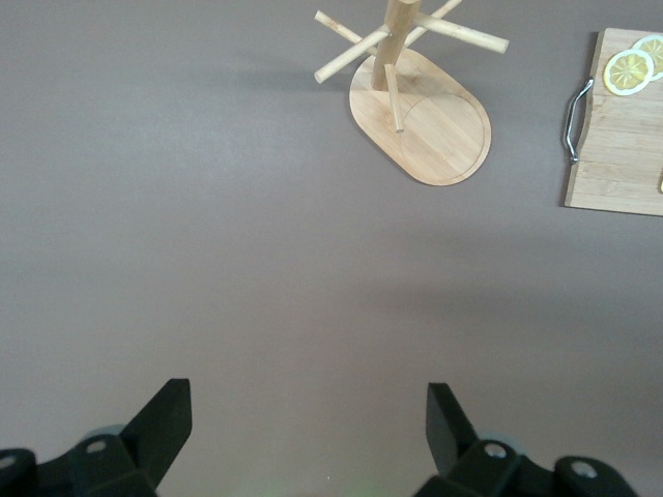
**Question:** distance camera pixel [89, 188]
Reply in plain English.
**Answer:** The depth of pixel [89, 188] is 607mm.

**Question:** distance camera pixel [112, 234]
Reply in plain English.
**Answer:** The depth of pixel [112, 234] is 619mm.

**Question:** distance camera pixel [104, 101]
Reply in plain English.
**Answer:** The depth of pixel [104, 101] is 584mm.

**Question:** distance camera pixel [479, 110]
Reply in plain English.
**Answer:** The depth of pixel [479, 110] is 563mm.

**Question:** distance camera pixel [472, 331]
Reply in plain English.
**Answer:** The depth of pixel [472, 331] is 630mm.

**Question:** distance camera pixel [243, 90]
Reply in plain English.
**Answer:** The depth of pixel [243, 90] is 577mm.

